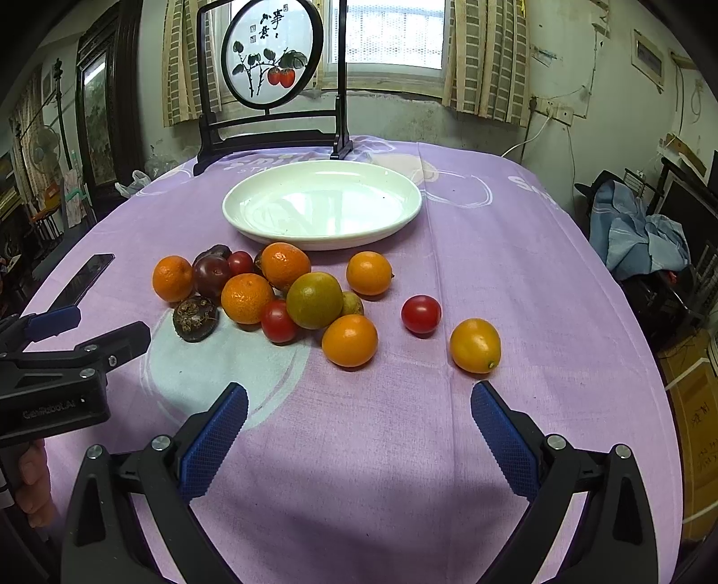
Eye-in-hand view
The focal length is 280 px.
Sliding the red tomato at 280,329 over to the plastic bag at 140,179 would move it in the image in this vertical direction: up.
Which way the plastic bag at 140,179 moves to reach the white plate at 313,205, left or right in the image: right.
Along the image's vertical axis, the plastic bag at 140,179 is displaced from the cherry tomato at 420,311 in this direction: up.
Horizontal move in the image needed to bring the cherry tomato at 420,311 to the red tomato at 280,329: left.
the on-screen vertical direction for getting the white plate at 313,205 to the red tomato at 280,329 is down
